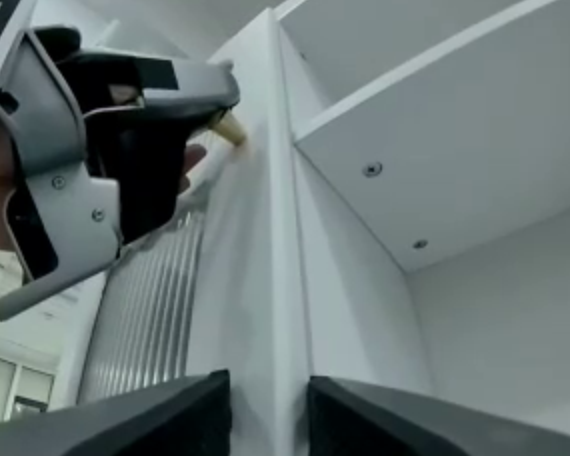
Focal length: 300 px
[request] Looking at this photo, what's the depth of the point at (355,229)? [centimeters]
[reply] Approximately 23.8 centimeters.
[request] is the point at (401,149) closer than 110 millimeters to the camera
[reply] No
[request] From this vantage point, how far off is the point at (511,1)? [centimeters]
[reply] Somewhere near 34.4 centimeters.
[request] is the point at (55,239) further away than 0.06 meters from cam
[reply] Yes
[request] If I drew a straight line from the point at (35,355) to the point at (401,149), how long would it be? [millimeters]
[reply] I get 6303 millimeters.
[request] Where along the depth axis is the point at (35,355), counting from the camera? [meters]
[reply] Approximately 4.065 meters.
